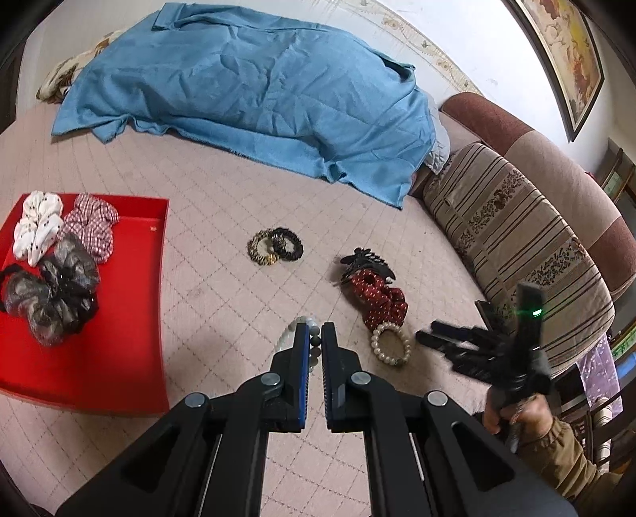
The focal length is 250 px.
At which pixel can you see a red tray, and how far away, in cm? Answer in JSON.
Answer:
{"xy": [131, 319], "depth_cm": 17.0}

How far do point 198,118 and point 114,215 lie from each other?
12.95 inches

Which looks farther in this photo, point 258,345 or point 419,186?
point 419,186

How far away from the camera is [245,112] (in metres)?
0.440

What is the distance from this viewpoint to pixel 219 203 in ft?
1.106

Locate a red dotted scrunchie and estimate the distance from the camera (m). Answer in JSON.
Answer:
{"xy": [378, 297], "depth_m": 0.313}

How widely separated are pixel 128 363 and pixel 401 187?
0.713m

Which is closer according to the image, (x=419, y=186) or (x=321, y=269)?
(x=321, y=269)

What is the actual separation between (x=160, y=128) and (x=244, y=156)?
210mm

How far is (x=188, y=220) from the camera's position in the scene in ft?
0.940

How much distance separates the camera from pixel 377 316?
1.028 ft

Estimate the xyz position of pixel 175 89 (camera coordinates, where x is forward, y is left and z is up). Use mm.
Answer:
(346, 286, 347)

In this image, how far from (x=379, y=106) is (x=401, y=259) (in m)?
0.381

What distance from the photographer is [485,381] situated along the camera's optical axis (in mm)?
174

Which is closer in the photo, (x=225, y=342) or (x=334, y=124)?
(x=225, y=342)

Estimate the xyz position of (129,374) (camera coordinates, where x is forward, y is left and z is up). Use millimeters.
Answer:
(140, 155, -94)

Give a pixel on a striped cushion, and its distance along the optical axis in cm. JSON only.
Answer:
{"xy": [518, 238], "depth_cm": 49.4}

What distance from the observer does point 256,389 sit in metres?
0.071

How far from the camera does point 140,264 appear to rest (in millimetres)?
211

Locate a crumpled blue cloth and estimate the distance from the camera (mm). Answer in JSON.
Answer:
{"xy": [246, 87], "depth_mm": 403}

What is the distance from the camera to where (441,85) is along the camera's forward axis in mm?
756
